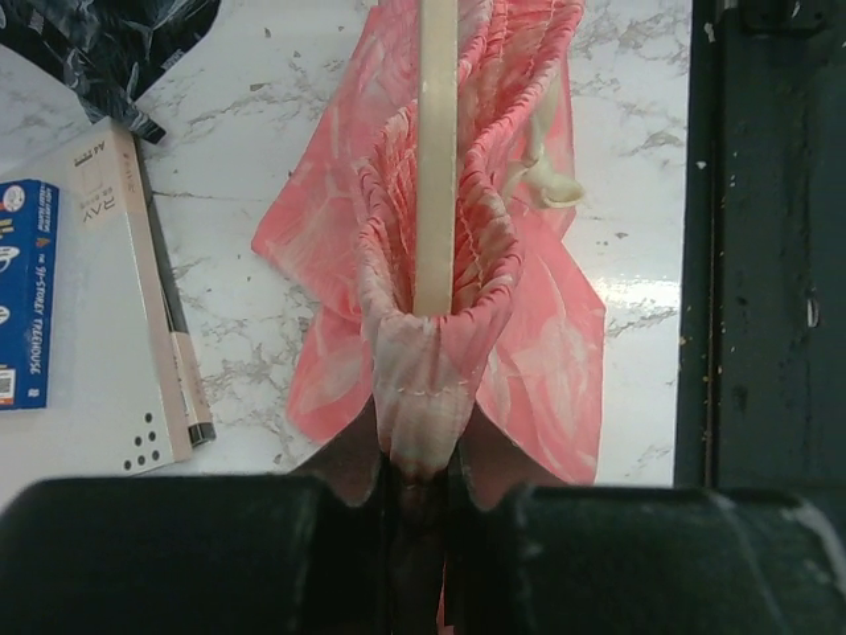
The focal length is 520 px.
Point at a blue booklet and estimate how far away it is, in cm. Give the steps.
Location: (28, 201)
Edges: (29, 180), (29, 408)
Span in the image = 408 - 180 = 228 px
Actual span ≈ 19.3 cm
Depth = focal length × actual span / span in the image = 520 × 19.3 / 228 = 44.0 cm
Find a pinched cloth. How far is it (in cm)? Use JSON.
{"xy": [516, 349], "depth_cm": 38.2}
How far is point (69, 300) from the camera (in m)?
0.44
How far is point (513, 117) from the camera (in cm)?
13.0
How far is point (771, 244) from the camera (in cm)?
39.3
